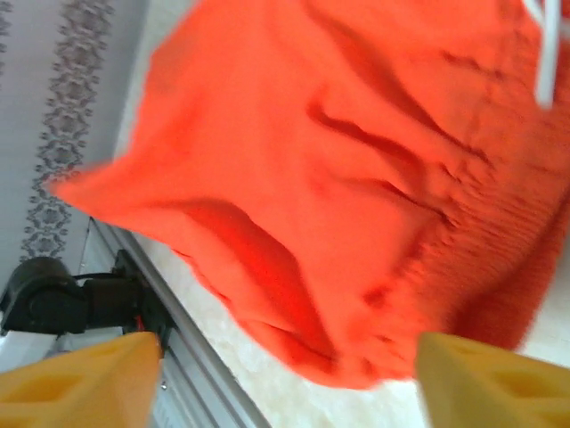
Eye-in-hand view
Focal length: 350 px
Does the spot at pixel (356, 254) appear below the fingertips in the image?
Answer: No.
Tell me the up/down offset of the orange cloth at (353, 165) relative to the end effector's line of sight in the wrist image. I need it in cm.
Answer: Up: 0.9 centimeters.
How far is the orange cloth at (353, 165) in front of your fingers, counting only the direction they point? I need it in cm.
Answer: 13.5 centimeters.
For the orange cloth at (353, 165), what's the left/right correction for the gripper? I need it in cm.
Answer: Right: 4.1 centimeters.
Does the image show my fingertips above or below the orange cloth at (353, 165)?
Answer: Below.
